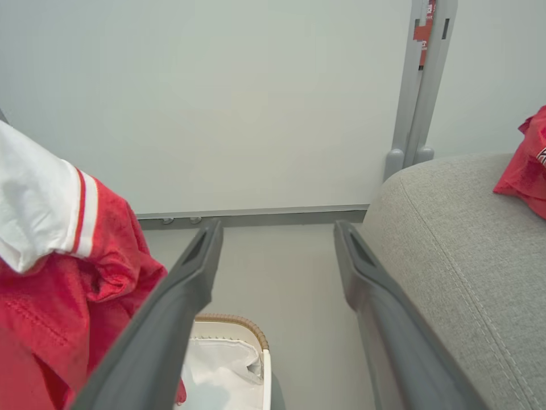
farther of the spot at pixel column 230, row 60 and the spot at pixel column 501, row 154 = the spot at pixel column 230, row 60
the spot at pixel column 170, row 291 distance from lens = 8 centimetres
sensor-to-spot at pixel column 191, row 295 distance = 8 centimetres
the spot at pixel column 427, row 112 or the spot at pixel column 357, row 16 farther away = the spot at pixel column 427, row 112
